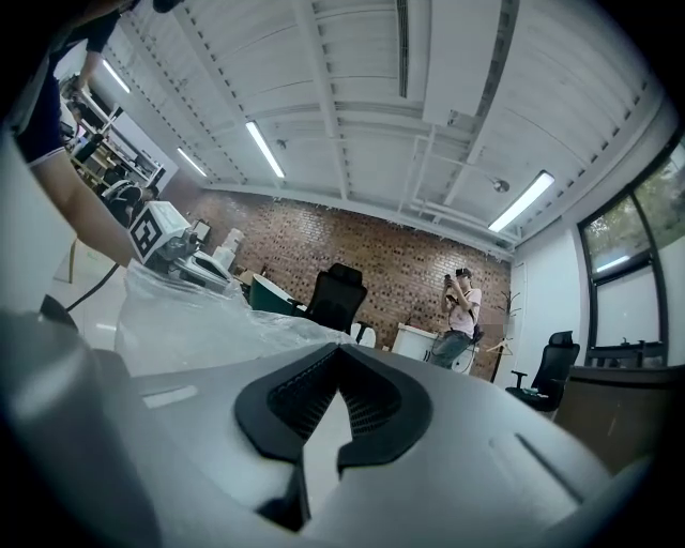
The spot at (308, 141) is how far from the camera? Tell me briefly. Approximately 2.21 m.
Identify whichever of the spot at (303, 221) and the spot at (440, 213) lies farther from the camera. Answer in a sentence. The spot at (303, 221) is deeper.
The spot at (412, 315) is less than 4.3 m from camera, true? Yes.
